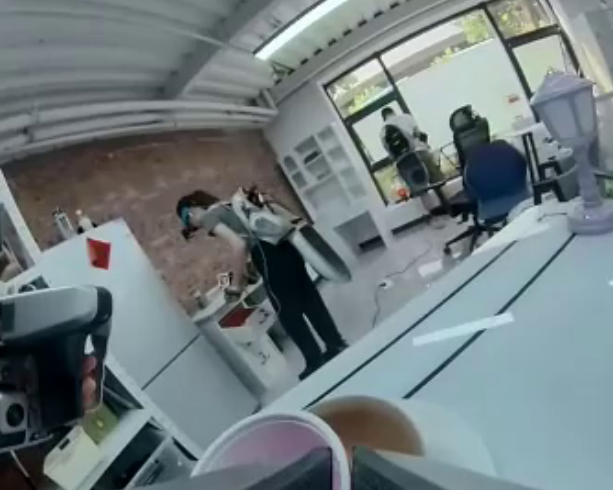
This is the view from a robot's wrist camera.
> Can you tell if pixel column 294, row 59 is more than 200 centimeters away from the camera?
yep
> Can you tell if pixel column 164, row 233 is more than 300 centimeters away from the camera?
nope
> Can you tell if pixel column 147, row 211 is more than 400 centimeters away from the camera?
nope
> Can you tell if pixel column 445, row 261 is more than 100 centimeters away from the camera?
yep
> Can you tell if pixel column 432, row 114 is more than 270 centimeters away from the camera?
yep
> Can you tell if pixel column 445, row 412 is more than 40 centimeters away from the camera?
nope
